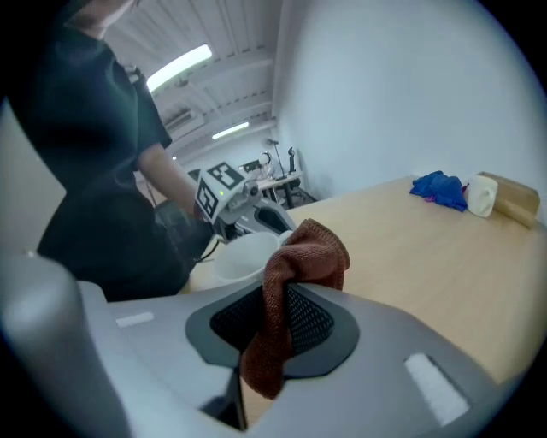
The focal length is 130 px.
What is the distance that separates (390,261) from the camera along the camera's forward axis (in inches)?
6.62

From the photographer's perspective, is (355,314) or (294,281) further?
(294,281)

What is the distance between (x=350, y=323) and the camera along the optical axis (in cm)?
4.6

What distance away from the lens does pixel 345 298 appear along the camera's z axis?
0.226 feet

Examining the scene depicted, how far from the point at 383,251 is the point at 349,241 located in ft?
0.24

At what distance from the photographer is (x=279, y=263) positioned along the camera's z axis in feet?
0.33

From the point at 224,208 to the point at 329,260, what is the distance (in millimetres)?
169

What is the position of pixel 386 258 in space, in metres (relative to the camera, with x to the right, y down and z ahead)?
(0.194, 0.072, 0.176)

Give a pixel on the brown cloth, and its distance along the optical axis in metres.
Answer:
(297,267), 0.100 metres

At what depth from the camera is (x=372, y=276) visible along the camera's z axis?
166 millimetres

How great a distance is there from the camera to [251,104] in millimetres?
3207

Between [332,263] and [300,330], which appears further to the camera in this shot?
[332,263]

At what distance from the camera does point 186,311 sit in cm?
5.2

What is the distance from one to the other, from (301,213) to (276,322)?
36.9 centimetres

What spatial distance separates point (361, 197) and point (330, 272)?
423 mm

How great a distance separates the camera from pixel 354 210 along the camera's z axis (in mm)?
347

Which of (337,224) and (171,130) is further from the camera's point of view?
(171,130)

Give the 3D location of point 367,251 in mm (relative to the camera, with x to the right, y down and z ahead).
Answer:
(176, 66, 210)
